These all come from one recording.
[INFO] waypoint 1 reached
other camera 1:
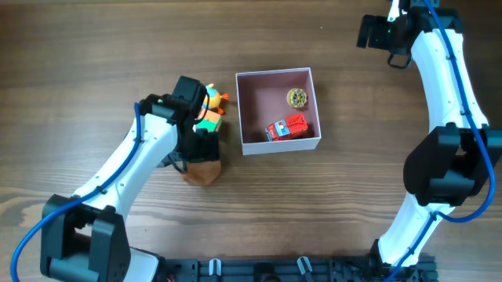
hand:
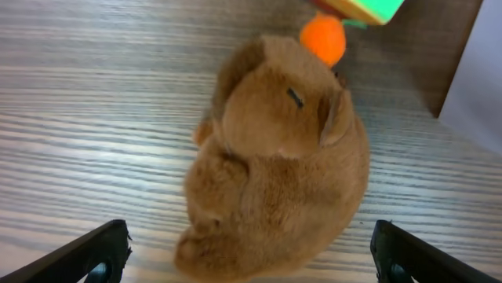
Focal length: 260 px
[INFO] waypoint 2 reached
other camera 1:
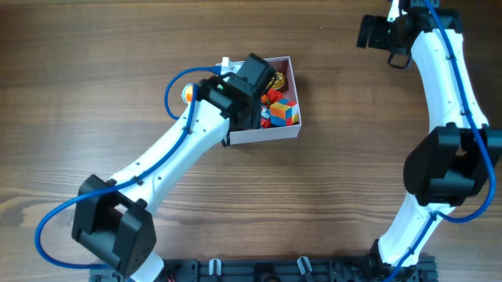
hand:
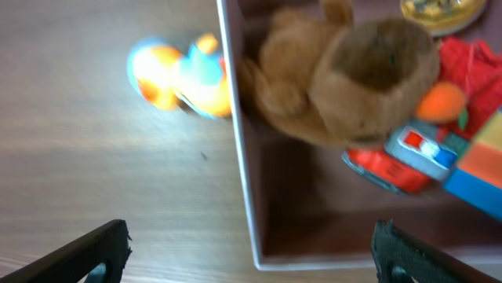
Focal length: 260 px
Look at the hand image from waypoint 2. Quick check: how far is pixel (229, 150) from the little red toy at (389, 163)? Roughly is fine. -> 14 centimeters
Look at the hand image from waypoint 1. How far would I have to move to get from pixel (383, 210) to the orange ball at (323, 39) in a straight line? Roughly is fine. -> 15 centimeters
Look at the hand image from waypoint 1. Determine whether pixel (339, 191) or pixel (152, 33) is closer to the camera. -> pixel (339, 191)
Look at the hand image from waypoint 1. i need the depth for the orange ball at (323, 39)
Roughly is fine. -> 11 centimeters
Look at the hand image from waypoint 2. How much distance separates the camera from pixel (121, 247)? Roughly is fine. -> 9 centimeters
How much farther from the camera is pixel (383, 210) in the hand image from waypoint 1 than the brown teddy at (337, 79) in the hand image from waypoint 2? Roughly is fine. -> 6 centimeters
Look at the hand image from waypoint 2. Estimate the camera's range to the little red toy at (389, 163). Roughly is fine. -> 17 centimeters
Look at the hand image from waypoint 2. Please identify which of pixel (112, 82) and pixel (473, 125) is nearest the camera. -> pixel (473, 125)
